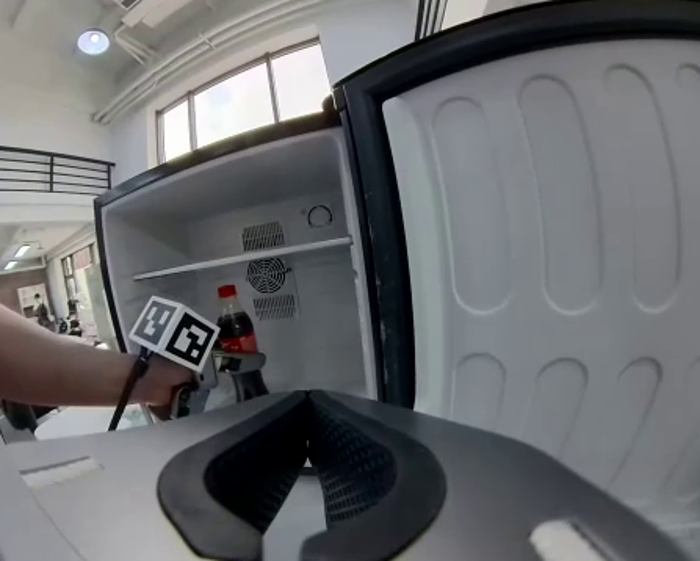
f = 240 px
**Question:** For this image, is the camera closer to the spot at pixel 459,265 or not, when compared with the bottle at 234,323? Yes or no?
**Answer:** Yes

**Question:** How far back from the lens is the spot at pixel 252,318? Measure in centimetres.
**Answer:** 47.1 cm

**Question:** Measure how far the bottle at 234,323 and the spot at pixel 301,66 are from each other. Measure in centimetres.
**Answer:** 410.1 cm

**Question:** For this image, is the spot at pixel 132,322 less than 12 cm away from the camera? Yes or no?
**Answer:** No

